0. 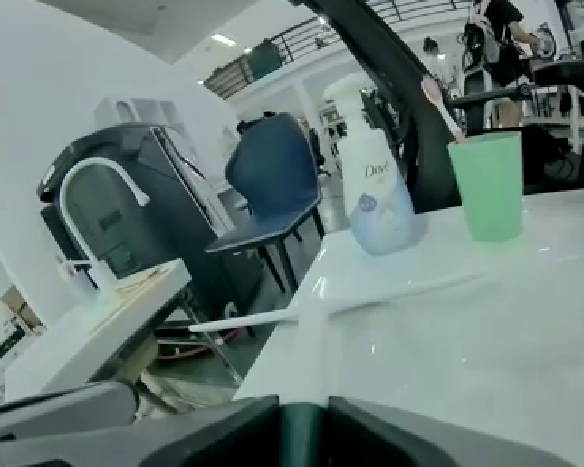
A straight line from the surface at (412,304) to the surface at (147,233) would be 94.1 cm long.
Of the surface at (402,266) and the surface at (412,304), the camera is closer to the surface at (412,304).
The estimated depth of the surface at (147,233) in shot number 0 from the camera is 84.9 cm.
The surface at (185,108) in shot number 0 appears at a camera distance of 293.6 cm.
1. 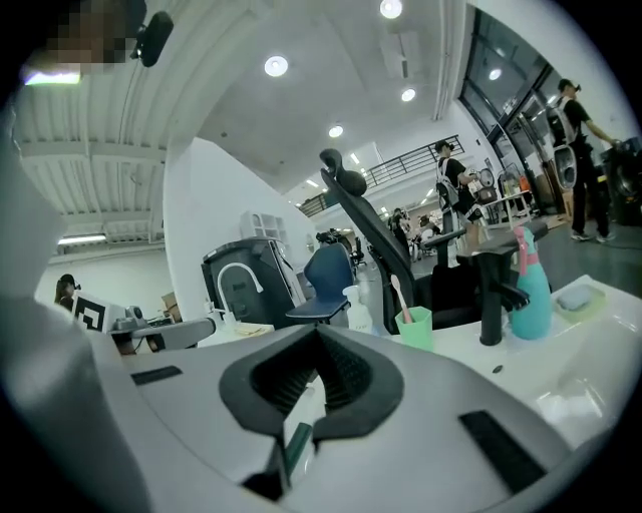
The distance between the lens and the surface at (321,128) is 411.4 cm.
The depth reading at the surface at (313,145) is 471.2 cm.
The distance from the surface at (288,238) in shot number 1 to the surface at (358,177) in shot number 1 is 288.1 cm.
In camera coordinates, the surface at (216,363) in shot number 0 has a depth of 91.9 cm.
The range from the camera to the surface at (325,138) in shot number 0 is 521.0 cm.
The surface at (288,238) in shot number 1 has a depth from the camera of 344.0 cm.
